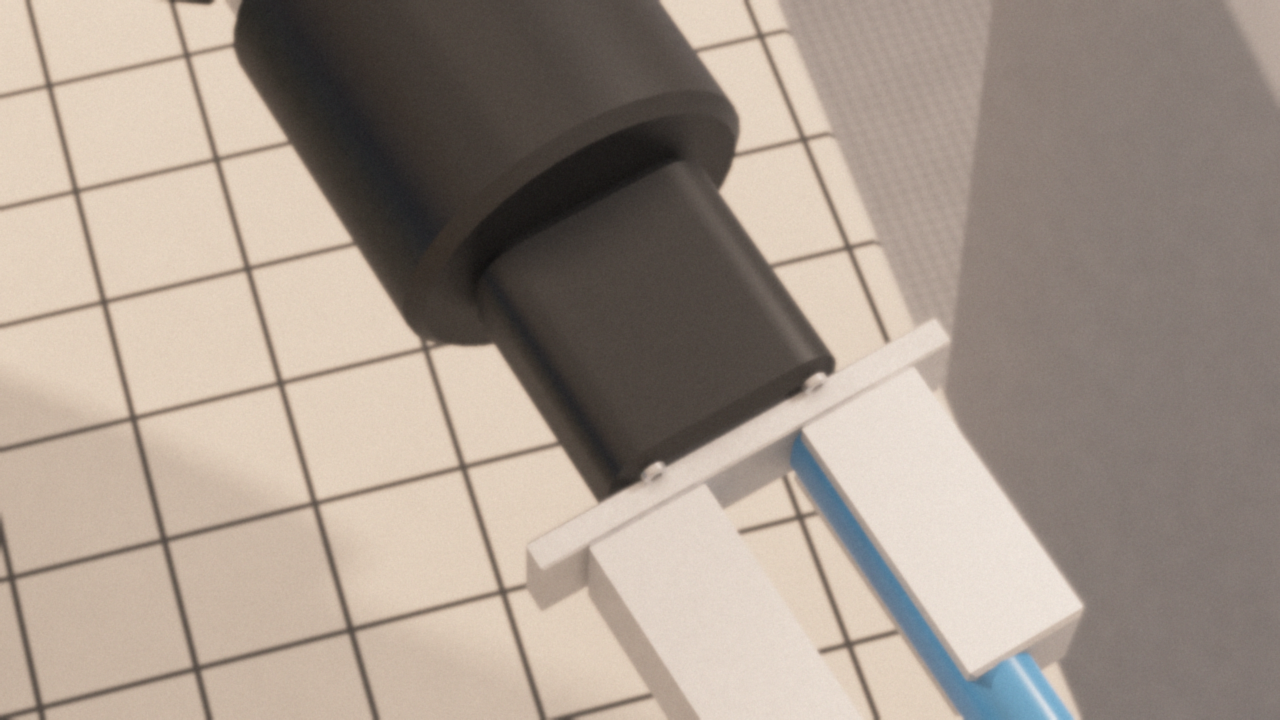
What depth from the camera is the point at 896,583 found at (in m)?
0.604

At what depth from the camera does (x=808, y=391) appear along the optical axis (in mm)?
613

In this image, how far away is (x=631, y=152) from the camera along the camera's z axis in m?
0.621

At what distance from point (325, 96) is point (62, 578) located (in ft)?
0.830

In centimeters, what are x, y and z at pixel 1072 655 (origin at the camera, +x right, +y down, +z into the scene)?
(21.0, 14.3, 165.7)

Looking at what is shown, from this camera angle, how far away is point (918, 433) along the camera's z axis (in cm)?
61.1

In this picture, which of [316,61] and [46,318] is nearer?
[316,61]

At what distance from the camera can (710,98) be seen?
627mm

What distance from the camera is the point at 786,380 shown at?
2.006ft

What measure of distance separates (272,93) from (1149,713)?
0.981m

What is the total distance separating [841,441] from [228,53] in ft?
1.237

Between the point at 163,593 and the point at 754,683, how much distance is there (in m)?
0.285

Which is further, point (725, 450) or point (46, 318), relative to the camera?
point (46, 318)

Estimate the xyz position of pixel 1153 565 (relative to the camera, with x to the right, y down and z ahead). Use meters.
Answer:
(0.225, 0.090, 1.493)

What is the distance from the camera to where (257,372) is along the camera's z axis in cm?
87.9

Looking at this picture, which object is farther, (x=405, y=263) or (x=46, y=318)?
(x=46, y=318)

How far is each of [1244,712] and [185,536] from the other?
68.2cm

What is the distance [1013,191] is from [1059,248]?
0.193 feet

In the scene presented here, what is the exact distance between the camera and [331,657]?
32.66 inches

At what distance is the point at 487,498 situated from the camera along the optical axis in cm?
85.6

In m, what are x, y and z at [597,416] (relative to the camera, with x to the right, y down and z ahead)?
(-0.008, 0.010, 0.608)
